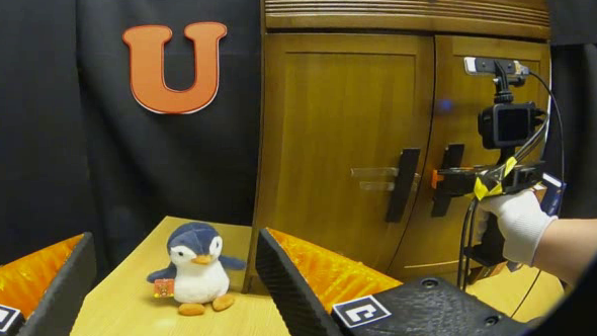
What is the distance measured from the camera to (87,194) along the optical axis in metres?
0.799

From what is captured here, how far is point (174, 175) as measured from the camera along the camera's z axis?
928mm

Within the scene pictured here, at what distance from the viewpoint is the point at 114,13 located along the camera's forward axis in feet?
2.330

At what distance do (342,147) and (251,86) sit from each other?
1.523 ft

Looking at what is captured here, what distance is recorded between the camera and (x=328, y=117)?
1.574 feet

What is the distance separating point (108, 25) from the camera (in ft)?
2.339

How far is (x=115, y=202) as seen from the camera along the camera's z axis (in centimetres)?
93.7

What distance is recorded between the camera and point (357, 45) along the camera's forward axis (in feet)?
1.428

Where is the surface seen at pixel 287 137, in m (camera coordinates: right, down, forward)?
(-0.016, -0.053, 0.491)

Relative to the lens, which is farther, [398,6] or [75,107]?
[75,107]

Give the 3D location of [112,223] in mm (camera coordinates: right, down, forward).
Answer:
(-599, 242, 957)

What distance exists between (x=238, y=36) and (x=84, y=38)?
1.500ft

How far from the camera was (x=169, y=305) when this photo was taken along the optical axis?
0.561 metres

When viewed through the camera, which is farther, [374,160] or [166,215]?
[166,215]

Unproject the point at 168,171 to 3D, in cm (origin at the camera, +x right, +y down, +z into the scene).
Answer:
(-38.6, 2.0, 92.0)

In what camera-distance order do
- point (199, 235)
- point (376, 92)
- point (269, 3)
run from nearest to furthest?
point (269, 3) < point (376, 92) < point (199, 235)

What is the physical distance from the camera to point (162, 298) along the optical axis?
0.576m

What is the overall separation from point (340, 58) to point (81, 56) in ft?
2.459

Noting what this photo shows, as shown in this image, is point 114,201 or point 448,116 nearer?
point 448,116

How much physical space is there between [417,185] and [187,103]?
0.659 metres

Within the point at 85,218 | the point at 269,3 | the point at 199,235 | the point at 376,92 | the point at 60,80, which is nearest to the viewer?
the point at 269,3

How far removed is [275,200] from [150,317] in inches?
13.53

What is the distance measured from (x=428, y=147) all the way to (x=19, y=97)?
2.809 ft
